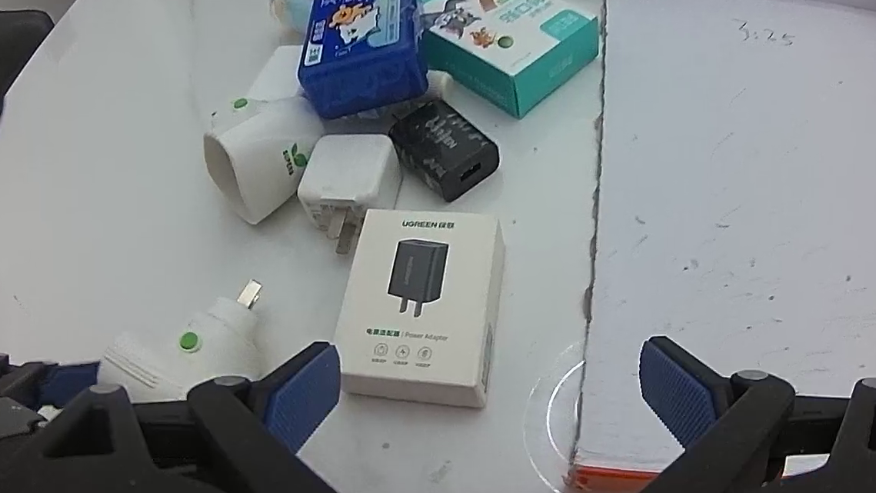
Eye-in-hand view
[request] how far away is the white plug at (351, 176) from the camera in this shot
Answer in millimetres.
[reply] about 253 millimetres
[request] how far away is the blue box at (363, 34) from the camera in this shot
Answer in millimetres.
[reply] about 259 millimetres
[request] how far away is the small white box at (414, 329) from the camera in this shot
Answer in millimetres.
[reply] about 206 millimetres
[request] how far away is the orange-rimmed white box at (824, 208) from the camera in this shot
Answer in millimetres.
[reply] about 243 millimetres
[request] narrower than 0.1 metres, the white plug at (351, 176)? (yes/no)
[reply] yes
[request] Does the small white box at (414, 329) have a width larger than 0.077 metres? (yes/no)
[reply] no
